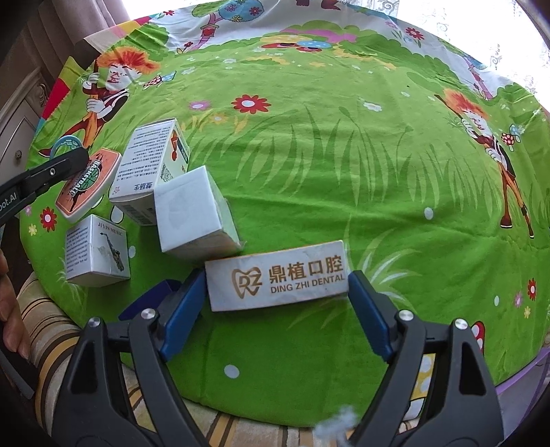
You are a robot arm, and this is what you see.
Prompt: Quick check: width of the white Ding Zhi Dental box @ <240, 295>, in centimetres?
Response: 3.0

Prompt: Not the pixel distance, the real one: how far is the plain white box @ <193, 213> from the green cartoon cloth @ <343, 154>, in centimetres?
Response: 12.3

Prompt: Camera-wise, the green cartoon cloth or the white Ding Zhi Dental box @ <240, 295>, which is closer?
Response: white Ding Zhi Dental box

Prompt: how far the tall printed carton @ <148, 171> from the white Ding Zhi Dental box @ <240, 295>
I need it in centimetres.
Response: 9.2

